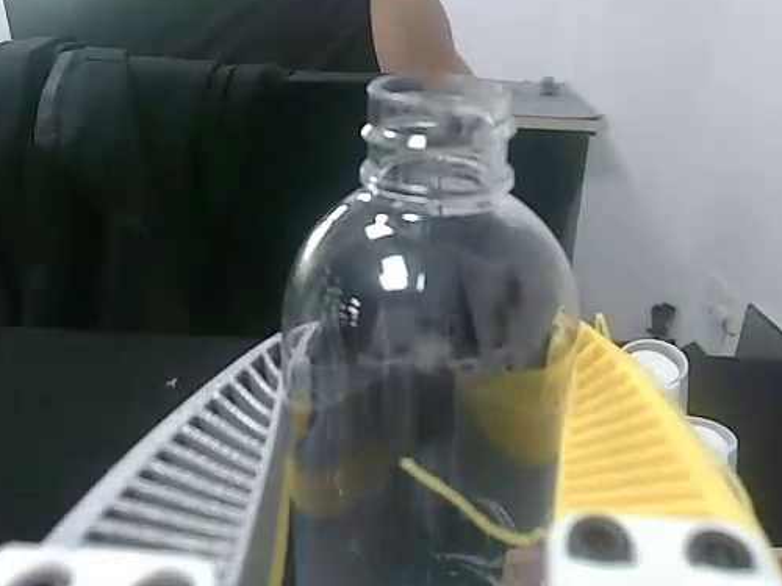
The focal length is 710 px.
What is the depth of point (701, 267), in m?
1.741
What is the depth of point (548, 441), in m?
0.099
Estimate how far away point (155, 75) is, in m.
0.573
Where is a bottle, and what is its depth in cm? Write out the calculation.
Pixel: (430, 300)
Opposite edges: (285, 332), (571, 332)
Apparent size = 571 − 285 = 286 px
Physical size ≈ 4.1 cm
Distance from the camera = focal length × physical size ÷ apparent size = 710 × 4.1 ÷ 286 = 10.2 cm
